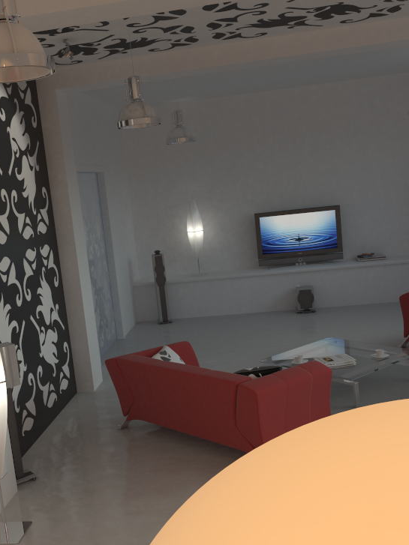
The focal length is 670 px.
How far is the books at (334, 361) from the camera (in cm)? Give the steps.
Opposite edges: (313, 358), (356, 363)
Real size ≈ 42.5 cm
Size in pixels = sqrt((356 - 313)^2 + (363 - 358)^2) = 43 px
Distance from the camera = focal length * real size / size in pixels = 670 * 42.5 / 43 = 662.2 cm
